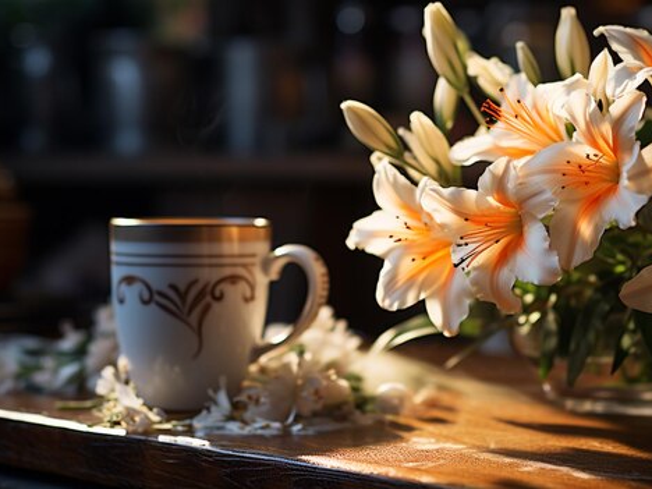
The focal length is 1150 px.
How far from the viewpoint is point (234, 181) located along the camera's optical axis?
247 centimetres

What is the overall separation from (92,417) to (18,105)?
6.65 ft

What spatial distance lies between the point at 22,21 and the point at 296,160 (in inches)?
37.6

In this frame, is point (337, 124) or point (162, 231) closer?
point (162, 231)

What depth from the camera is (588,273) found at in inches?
35.0

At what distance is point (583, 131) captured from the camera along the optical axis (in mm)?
728

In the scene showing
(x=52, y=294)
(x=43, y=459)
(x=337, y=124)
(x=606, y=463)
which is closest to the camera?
(x=606, y=463)

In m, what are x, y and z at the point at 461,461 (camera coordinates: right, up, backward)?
(0.08, -0.14, -0.72)

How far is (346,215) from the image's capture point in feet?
8.30

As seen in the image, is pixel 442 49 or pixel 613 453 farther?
pixel 442 49

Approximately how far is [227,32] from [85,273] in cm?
65

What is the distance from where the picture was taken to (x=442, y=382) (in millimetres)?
1090

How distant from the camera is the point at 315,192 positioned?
247 cm

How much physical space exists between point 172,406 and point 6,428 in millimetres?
125

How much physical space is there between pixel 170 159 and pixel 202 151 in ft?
0.25

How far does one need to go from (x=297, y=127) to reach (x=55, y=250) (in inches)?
30.7

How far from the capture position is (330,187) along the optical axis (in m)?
2.49

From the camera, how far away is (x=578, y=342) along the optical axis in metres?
0.88

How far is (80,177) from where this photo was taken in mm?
2609

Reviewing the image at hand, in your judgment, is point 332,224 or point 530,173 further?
point 332,224

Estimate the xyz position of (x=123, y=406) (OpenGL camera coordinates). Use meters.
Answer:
(-0.15, -0.12, -0.84)

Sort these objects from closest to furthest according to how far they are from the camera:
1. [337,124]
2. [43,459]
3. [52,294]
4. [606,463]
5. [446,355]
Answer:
[606,463] → [43,459] → [446,355] → [52,294] → [337,124]

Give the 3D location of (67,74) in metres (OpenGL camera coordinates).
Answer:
(-0.62, 0.41, -2.77)
